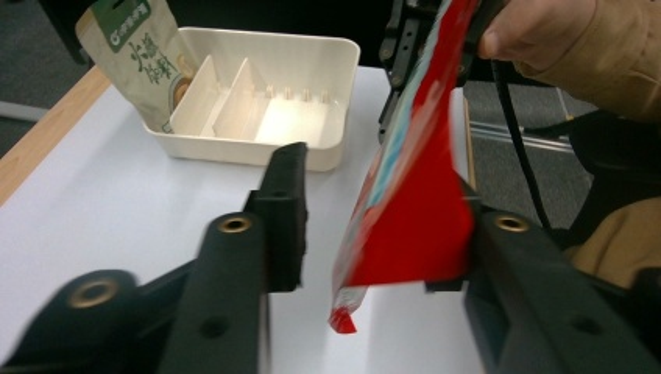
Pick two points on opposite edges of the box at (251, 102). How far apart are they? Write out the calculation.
Real size ≈ 15.9 cm
Opposite edges: (245, 162), (258, 33)
Apparent size = √((258 − 245)² + (162 − 33)²) = 130 px
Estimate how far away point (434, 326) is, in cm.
30.2
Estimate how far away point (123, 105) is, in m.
0.465
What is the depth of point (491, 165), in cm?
123.9
